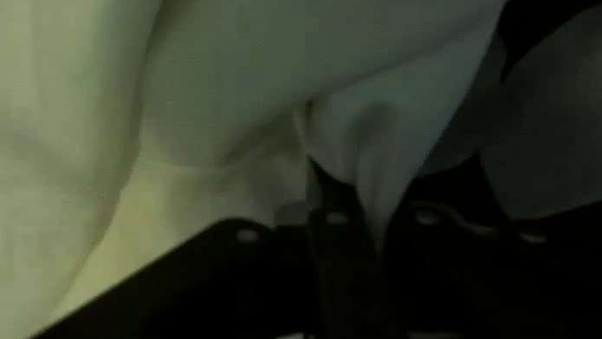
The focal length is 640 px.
Input: In terms of distance to the camera, which is greater: the point at (7,143) or the point at (165,66)?
Output: The point at (7,143).
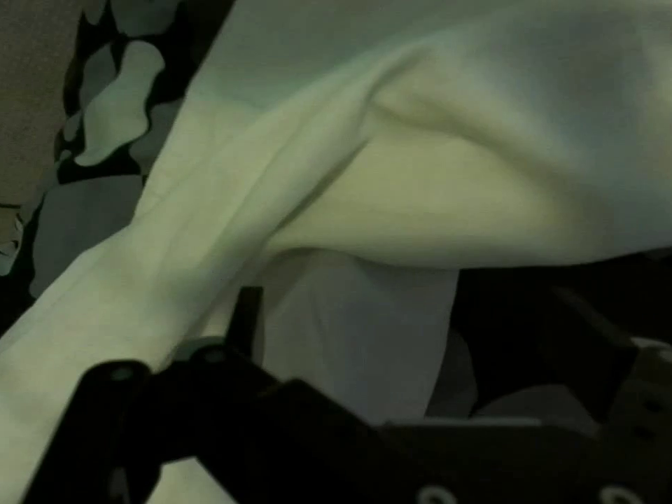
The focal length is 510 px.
Input: In terms of distance to the camera, which is greater: the point at (46,218) or the point at (363,93)?
Output: The point at (46,218).
